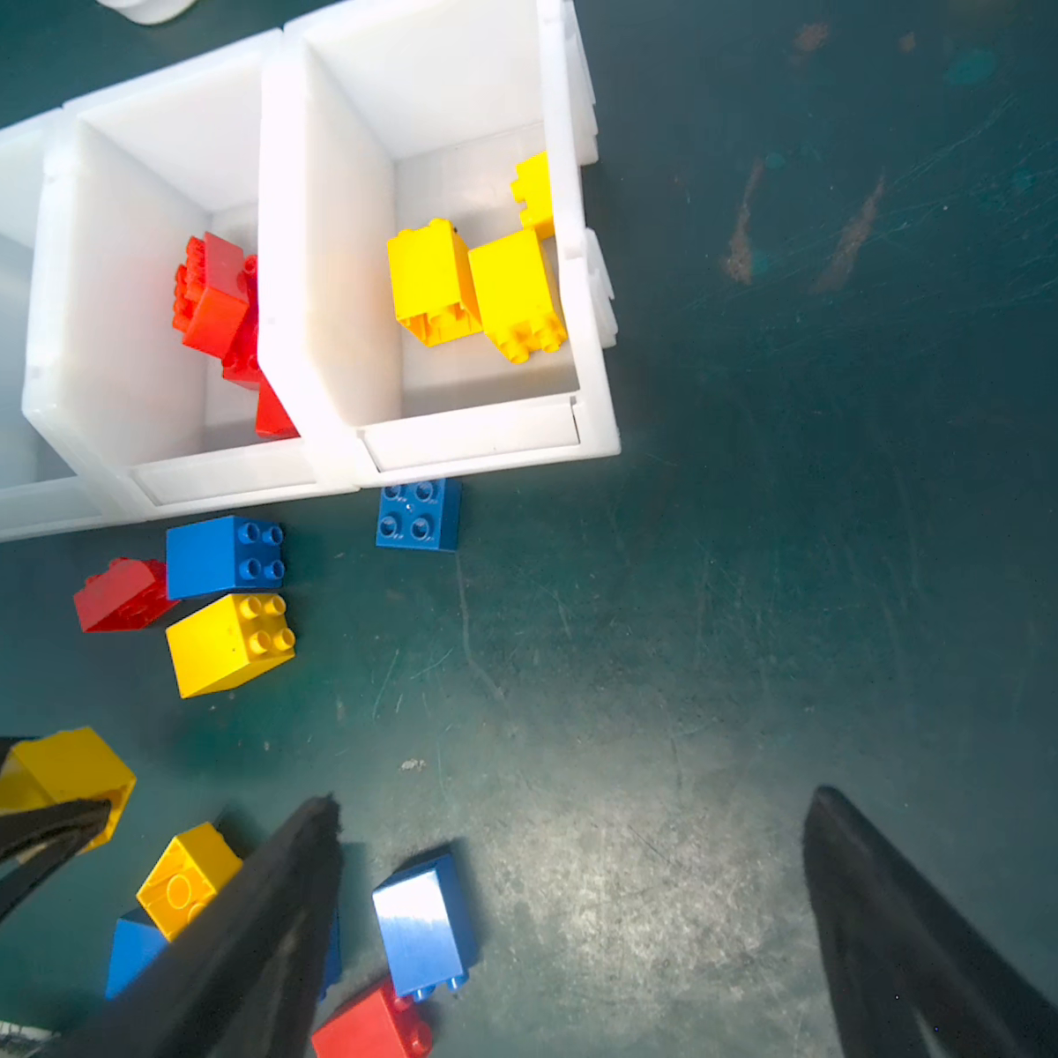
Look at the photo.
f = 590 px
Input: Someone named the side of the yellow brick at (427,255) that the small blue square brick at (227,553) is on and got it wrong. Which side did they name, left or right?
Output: right
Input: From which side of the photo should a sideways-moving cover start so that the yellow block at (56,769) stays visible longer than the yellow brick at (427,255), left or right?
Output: right
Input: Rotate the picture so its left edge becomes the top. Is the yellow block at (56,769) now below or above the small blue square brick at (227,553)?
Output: above
